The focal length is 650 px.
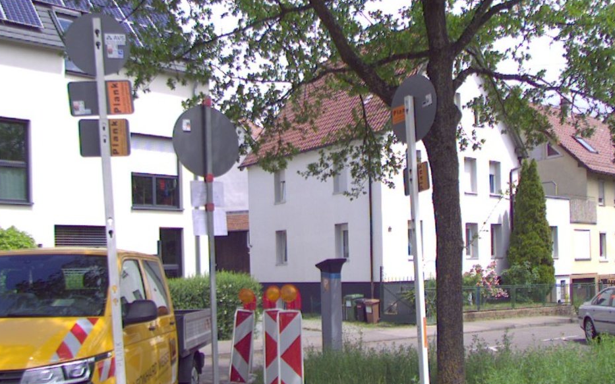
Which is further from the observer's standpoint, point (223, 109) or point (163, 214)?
point (163, 214)

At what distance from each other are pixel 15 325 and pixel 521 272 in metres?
28.1

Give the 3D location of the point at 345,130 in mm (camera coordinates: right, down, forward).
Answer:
(658, -1013, 11517)

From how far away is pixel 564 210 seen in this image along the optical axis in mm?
34344

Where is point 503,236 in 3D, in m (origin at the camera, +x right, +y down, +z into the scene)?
(9.47, 2.09, 31.76)

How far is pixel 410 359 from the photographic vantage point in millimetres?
8047

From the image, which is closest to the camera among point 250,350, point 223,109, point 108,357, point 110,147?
point 110,147

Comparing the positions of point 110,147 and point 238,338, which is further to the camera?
point 238,338

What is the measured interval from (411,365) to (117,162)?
5301 millimetres

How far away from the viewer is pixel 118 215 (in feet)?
14.2

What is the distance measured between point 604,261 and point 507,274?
11.6m

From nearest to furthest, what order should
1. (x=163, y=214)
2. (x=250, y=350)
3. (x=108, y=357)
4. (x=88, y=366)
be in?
(x=108, y=357)
(x=88, y=366)
(x=250, y=350)
(x=163, y=214)

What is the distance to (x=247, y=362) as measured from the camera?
1018cm

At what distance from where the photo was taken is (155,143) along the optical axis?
20859 mm

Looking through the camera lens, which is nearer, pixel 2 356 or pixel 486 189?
pixel 2 356

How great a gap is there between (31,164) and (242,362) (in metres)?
11.5

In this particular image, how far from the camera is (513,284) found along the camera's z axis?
27.1 metres

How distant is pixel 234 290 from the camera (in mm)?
18142

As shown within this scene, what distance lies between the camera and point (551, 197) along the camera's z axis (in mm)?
33608

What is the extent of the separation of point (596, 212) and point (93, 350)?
34.6 meters

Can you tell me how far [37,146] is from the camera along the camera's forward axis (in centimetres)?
1822

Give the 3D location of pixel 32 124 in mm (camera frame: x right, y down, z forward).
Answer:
(-7603, -1773, 18246)

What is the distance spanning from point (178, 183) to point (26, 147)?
4.74 m
